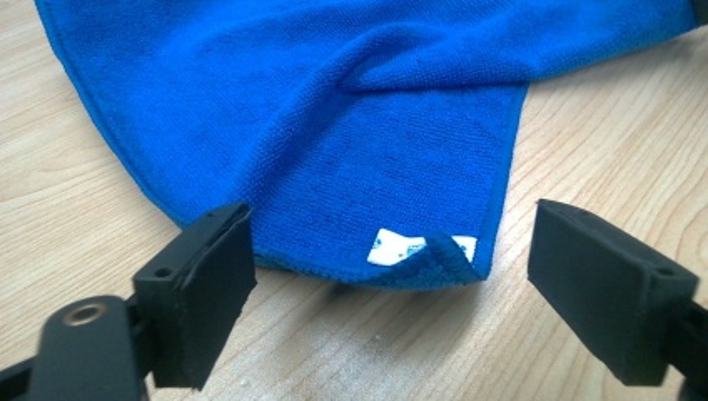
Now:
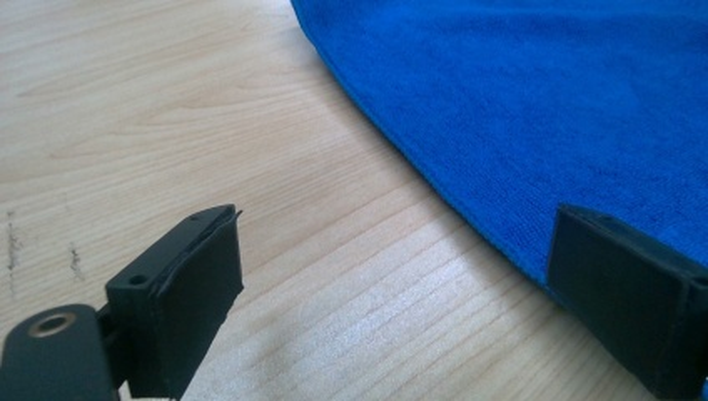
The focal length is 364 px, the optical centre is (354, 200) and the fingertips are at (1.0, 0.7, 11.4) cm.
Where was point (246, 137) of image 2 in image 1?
[37, 233]
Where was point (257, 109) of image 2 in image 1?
[59, 195]
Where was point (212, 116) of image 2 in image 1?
[5, 211]
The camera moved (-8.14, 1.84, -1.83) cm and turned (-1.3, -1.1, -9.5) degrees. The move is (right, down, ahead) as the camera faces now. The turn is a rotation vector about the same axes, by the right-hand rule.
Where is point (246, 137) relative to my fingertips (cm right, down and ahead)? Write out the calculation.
Same point in image 1: (37, 233)
Lens distortion: small
With the camera's turn undone = (37, 233) rotated by (1.3, 1.1, 9.5) degrees = (49, 173)
Shift in x = 49 - 246 = -197 px
Pixels from centre = 49 - 354 = -305 px
Depth = (focal length * move right - pixels from centre * move ahead) / shift = (364 * (-8.14) - (-305) * (-1.83)) / (-197) = (-2962.96 - 558.15) / (-197) = -3521.11 / (-197) = 17.9 cm
Right of the camera = (x - centre x) * depth / focal length = (246 - 354) * 17.9 / 364 = -5.3 cm
Down from the camera = (y - centre y) * depth / focal length = (137 - 200) * 17.9 / 364 = -3.1 cm
Offset = (right, down, depth) - fingertips = (-5.3, -3.1, 17.9) - (1.0, 0.7, 11.4) = (-6.3, -3.8, 6.5) cm
Is that point where the fingertips would close? no
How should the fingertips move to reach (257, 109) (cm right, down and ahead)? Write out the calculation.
Same point in image 1: (59, 195)
Lens distortion: small
With the camera's turn undone = (59, 195) rotated by (1.3, 1.1, 9.5) degrees = (75, 139)
Shift in x = 75 - 257 = -182 px
Pixels from centre = 75 - 354 = -279 px
Depth = (focal length * move right - pixels from centre * move ahead) / shift = (364 * (-8.14) - (-279) * (-1.83)) / (-182) = (-2962.96 - 510.57) / (-182) = -3473.53 / (-182) = 19.1 cm
Right of the camera = (x - centre x) * depth / focal length = (257 - 354) * 19.1 / 364 = -5.1 cm
Down from the camera = (y - centre y) * depth / focal length = (109 - 200) * 19.1 / 364 = -4.8 cm
Offset = (right, down, depth) - fingertips = (-5.1, -4.8, 19.1) - (1.0, 0.7, 11.4) = (-6.1, -5.5, 7.7) cm
Is that point where the fingertips would close? no
